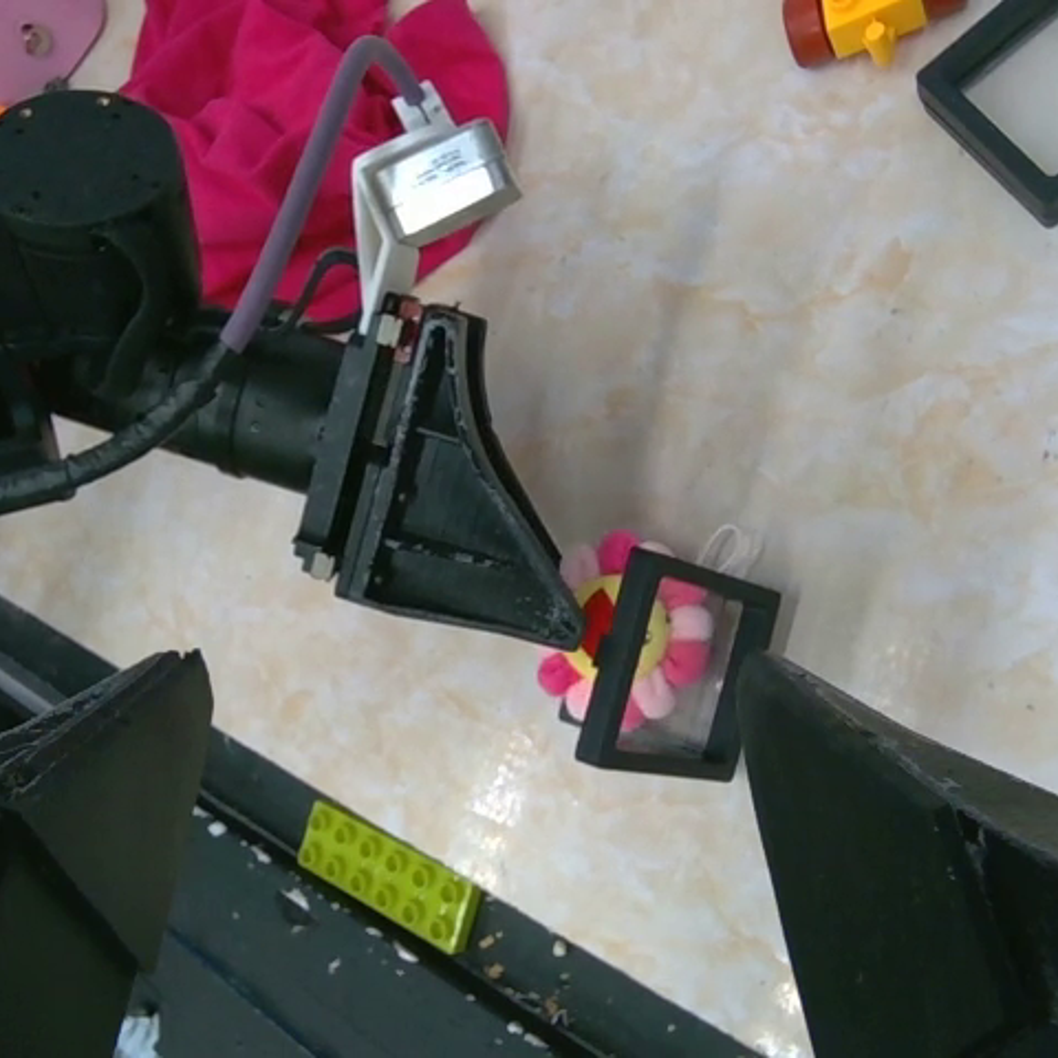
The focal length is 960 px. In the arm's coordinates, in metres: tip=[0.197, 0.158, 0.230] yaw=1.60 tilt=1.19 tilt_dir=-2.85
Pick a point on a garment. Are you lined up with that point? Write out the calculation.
Garment: at (239, 56)
Spot straight below the gripper: (816, 725)
Gap right in the picture ≈ -0.237 m
Gap up in the picture ≈ 0.331 m
Picture right, in the arm's axes = (cos(yaw), sin(yaw)) = (cos(1.60), sin(1.60)) = (-0.029, 1.000)
Picture up, in the arm's axes = (-sin(yaw), cos(yaw)) = (-1.000, -0.029)
Move = gap right * picture right + gap up * picture up = -0.237 * (-0.029, 1.000) + 0.331 * (-1.000, -0.029) = (-0.324, -0.247) m
New position = tip + move = (0.197, 0.158) + (-0.324, -0.247) = (-0.127, -0.089) m
Distance to move = sqrt((-0.324)^2 + (-0.247)^2) = 0.407 m
Lined up (within 0.02 m)? 0.407 >= 0.02, so no
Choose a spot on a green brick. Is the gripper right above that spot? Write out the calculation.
Green brick: at (355, 858)
Spot straight below the gripper: (816, 725)
Gap right in the picture ≈ -0.210 m
Gap up in the picture ≈ -0.054 m
Picture right, in the arm's axes = (cos(yaw), sin(yaw)) = (cos(1.60), sin(1.60)) = (-0.029, 1.000)
Picture up, in the arm's axes = (-sin(yaw), cos(yaw)) = (-1.000, -0.029)
Move = gap right * picture right + gap up * picture up = -0.210 * (-0.029, 1.000) + (-0.054) * (-1.000, -0.029) = (0.060, -0.208) m
New position = tip + move = (0.197, 0.158) + (0.060, -0.208) = (0.257, -0.050) m
Distance to move = sqrt(0.060^2 + (-0.208)^2) = 0.216 m
Lined up (within 0.02 m)? 0.216 >= 0.02, so no
